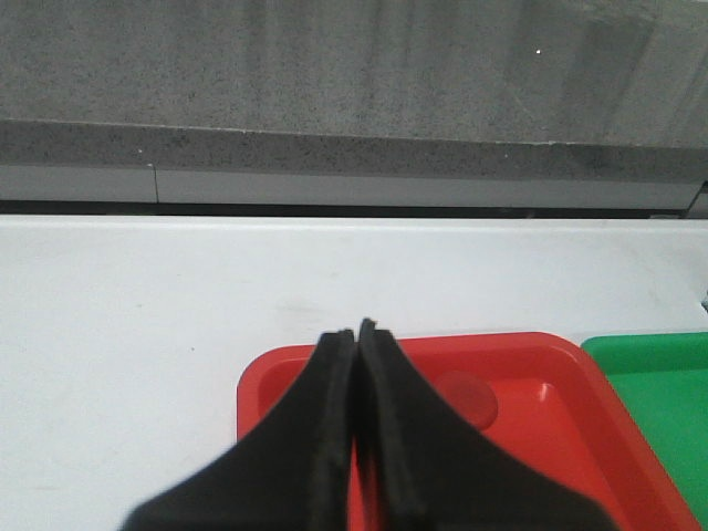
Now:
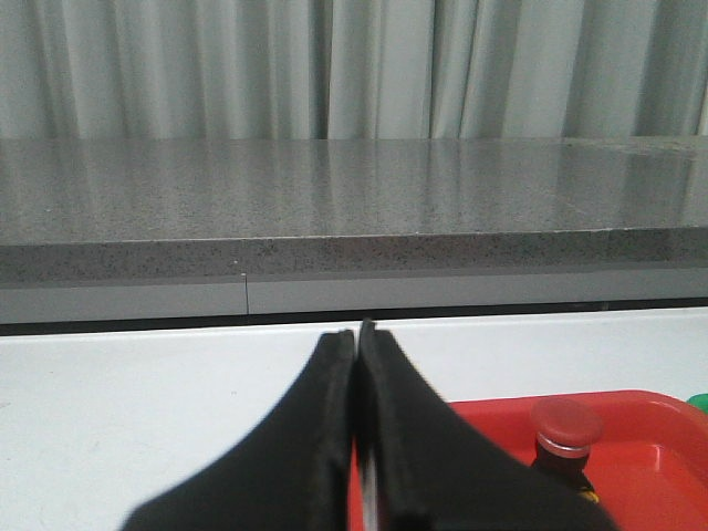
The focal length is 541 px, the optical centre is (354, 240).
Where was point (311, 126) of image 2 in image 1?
out of view
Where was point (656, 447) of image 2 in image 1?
[545, 386]
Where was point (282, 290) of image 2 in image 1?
[197, 182]
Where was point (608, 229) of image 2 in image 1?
[551, 142]
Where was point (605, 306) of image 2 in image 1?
[531, 214]
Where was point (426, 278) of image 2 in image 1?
[356, 178]
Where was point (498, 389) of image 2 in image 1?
[412, 312]
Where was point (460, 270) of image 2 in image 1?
[393, 173]
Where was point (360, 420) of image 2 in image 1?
on the gripper
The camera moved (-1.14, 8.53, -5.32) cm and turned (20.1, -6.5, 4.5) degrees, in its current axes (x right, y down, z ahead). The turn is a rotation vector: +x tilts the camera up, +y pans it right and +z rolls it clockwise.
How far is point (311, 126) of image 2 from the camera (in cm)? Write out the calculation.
In image 1: out of view, so can't triangulate
Depth by eye ≈ 103.7 cm
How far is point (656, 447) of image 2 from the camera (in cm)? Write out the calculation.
In image 1: (545, 386)
Lens distortion: small
Corrected for the turn = (545, 386) rotated by (-20.1, 6.5, -4.5) degrees = (683, 614)
Shift in y = 614 - 447 = 167 px
Pixels from centre = 614 - 240 = 374 px
Depth = (focal length · move down - pixels from centre · move ahead) / shift = (541 · 8.53 - 374 · (-5.32)) / 167 = (4614.73 - (-1989.68)) / 167 = 6604.41 / 167 = 39.5 cm
